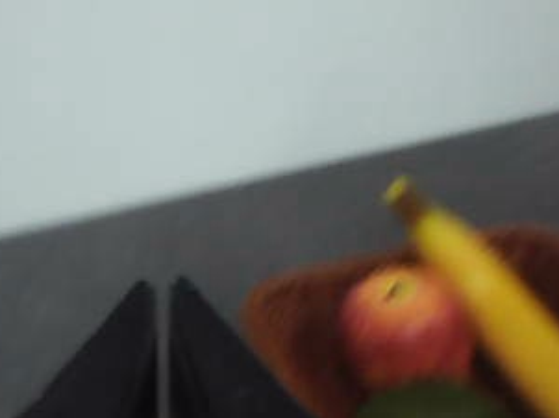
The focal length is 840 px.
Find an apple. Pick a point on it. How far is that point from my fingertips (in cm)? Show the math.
Where the fingertips would meet: at (170, 304), depth: about 12.3 cm
Apple: at (404, 330), depth: about 42.2 cm
Ahead = object depth - fingertip depth = 42.2 - 12.3 = 29.9 cm
Right of the fingertips: about 11.9 cm
Down from the fingertips: about 8.4 cm
Straight-line distance = sqrt(ahead^2 + right^2 + down^2) = sqrt(29.9^2 + 11.9^2 + 8.4^2) = 33.3 cm
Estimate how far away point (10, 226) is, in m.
0.78
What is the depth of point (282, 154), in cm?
79.3
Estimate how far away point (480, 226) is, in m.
0.64
